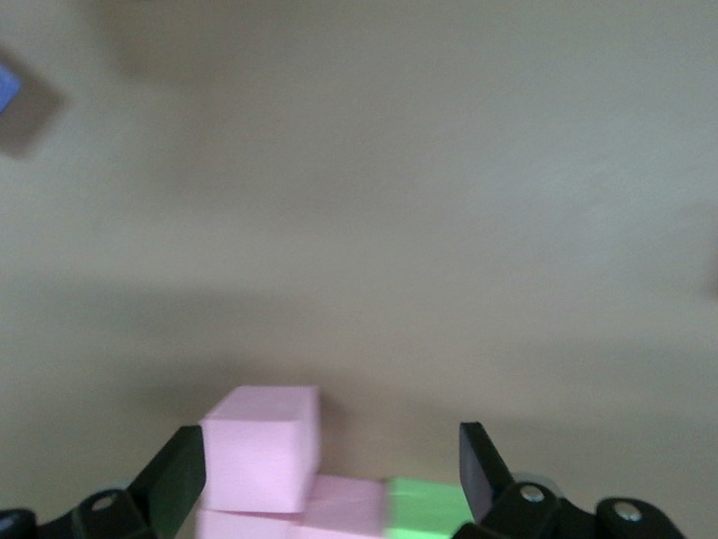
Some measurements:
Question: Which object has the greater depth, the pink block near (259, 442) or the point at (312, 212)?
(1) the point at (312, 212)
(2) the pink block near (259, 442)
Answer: 1

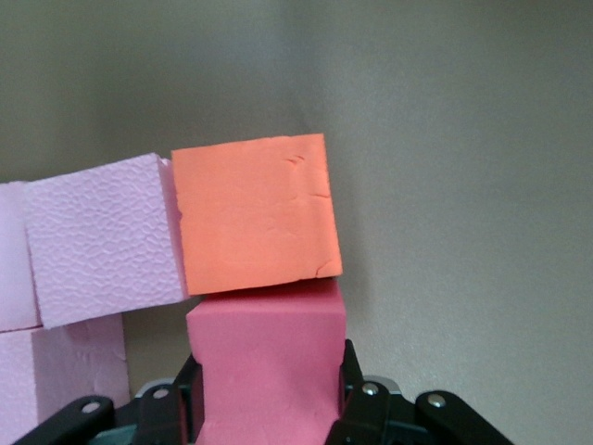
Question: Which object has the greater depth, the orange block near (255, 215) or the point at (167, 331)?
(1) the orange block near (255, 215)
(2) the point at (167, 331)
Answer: 2

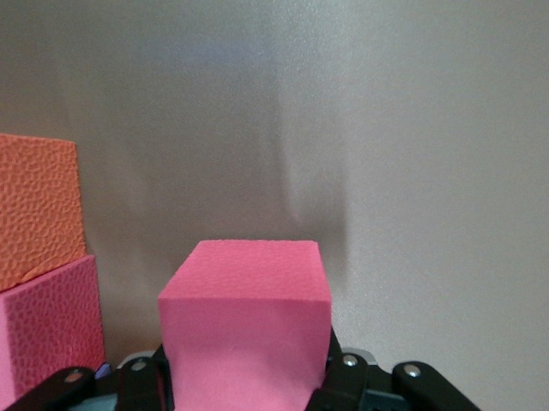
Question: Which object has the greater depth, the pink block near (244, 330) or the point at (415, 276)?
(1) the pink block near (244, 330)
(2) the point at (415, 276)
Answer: 2

